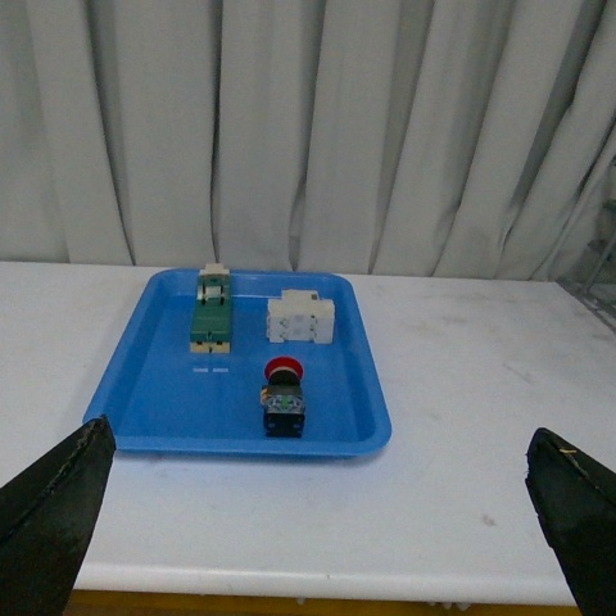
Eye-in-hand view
Is the blue tray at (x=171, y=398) on the left or right of the gripper as seen in the photo?
Answer: Left.
